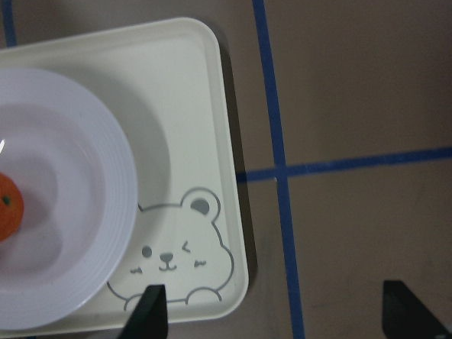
1. What's the along-axis gap between the gripper tips and the round white plate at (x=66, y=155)?
(A) 17.4 centimeters
(B) 4.0 centimeters
(C) 8.3 centimeters
A
2. What's the along-axis gap between the gripper tips and the orange?
(A) 15.7 centimeters
(B) 23.5 centimeters
(C) 7.0 centimeters
(D) 10.4 centimeters
A
3. Say whether the arm needs to shift left or right to align with the orange.
(A) right
(B) left
B
4. In gripper terms, how much left/right and up/down until the tool tip points at the round white plate?
(A) right: 17.8 centimeters and down: 4.6 centimeters
(B) right: 17.8 centimeters and up: 4.6 centimeters
(C) left: 17.8 centimeters and up: 4.6 centimeters
(D) left: 17.8 centimeters and down: 4.6 centimeters
C
5. Vertical offset of the orange w.r.t. gripper axis, gripper frame.
Up: 1.0 centimeters.
